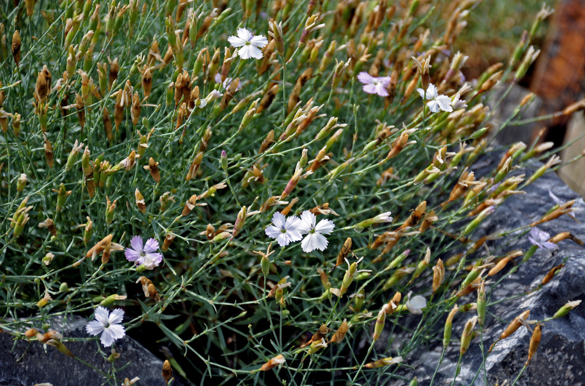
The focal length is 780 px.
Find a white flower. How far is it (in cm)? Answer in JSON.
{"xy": [314, 231], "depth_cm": 39.8}
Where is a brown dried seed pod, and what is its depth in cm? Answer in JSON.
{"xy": [534, 342], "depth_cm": 37.6}
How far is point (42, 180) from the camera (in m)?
0.430
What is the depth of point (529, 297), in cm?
44.0
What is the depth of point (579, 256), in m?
0.453
